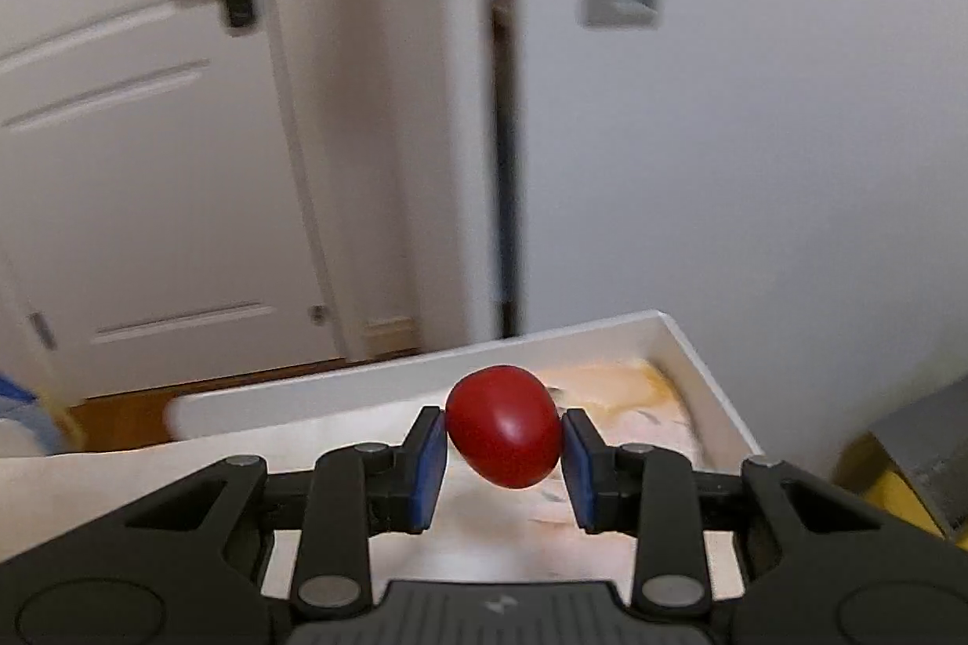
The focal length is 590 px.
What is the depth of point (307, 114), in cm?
102.4
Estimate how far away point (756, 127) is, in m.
0.348
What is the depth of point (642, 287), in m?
0.401
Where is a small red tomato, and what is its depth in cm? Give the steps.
Location: (502, 418)
Endpoints: (477, 371), (533, 483)
Apparent size = sqrt((533 - 477)^2 + (483 - 371)^2) = 125 px
True size ≈ 3.0 cm
Distance from the camera = focal length * true size / apparent size = 590 * 3.0 / 125 = 14.2 cm
